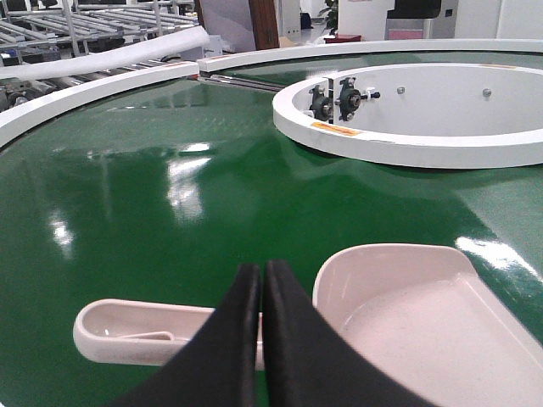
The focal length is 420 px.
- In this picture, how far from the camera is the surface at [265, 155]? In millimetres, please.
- Close to 665 mm.
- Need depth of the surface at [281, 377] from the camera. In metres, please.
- Estimated at 0.069 m.
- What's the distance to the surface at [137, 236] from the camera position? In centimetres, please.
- Estimated at 46.5 cm.
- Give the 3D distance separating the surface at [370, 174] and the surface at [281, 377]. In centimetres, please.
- Just about 52.6 cm.
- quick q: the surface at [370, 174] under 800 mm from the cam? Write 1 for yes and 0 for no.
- 1
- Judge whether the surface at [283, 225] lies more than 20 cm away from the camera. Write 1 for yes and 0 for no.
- 1
